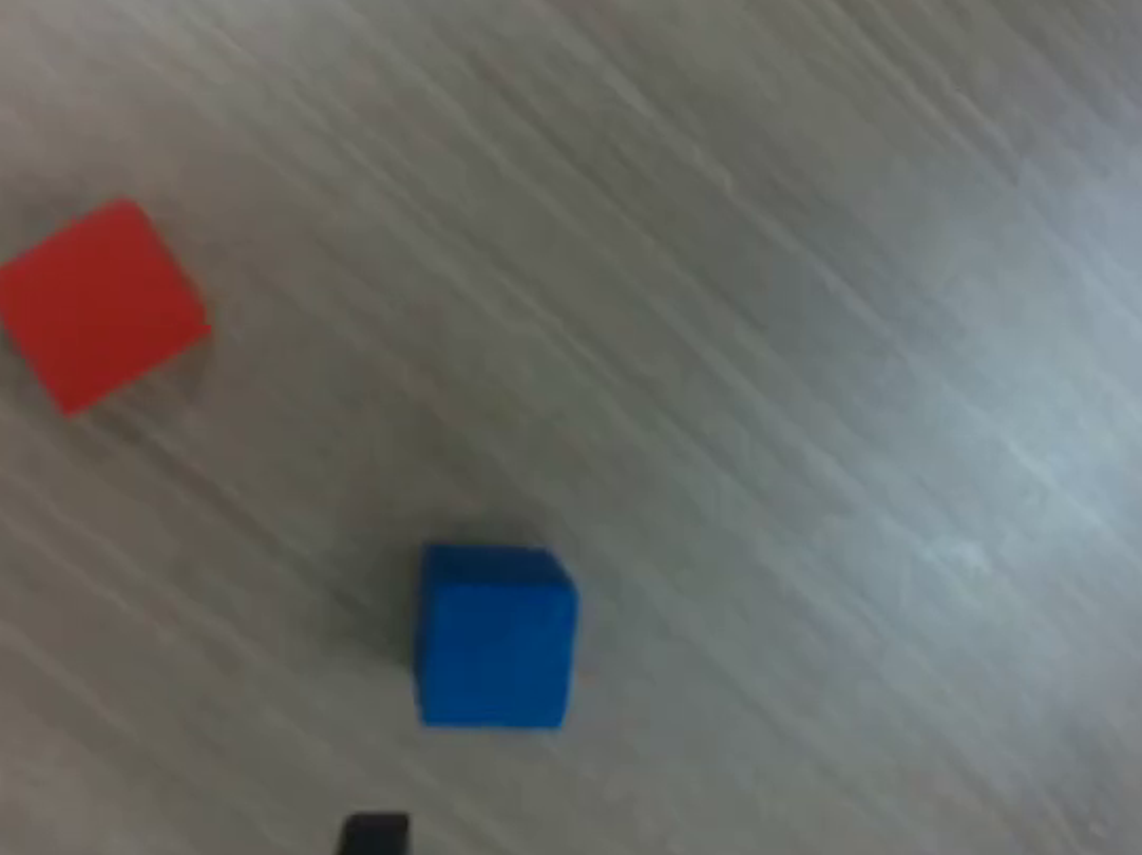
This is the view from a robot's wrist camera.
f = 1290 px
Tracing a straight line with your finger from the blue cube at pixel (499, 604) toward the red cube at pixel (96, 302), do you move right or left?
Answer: left
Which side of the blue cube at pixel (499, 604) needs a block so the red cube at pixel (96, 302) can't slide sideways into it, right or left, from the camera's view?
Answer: left
